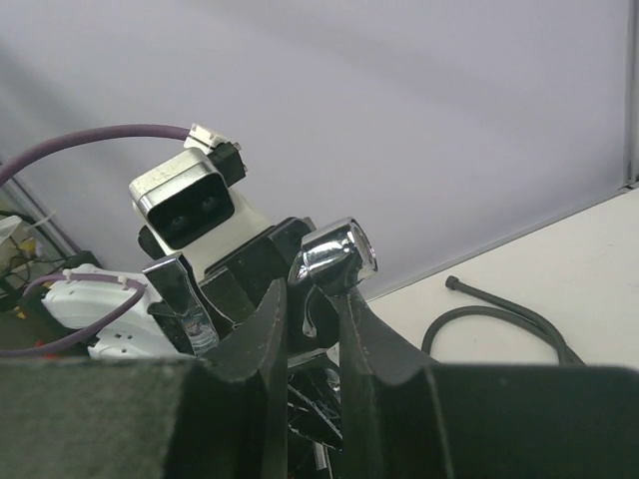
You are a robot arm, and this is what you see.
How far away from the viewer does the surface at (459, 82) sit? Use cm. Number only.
63.2
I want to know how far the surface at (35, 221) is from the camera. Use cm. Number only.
61.7
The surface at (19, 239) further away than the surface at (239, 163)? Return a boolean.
true
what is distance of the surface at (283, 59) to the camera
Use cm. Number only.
57.3
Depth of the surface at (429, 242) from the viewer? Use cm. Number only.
77.7
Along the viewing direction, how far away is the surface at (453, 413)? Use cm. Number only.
3.1
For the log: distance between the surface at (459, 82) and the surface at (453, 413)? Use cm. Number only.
69.7
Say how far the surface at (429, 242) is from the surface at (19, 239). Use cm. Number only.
71.6
